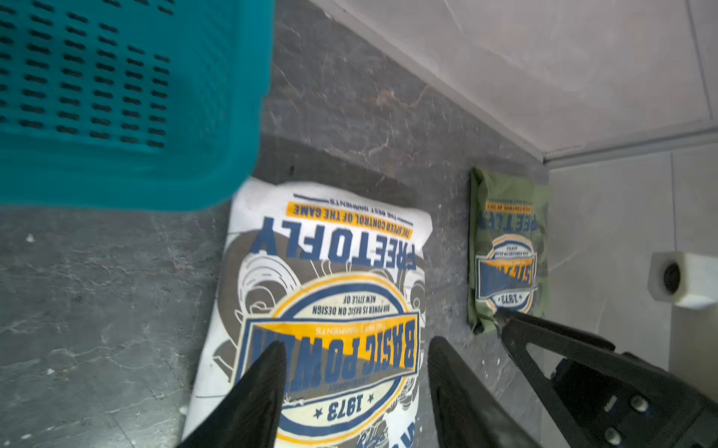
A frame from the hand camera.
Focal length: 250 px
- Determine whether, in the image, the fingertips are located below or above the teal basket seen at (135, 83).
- below
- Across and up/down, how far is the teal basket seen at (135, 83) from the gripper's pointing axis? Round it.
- left by 16 cm and up by 9 cm
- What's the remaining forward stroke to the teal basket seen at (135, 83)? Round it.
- 15 cm
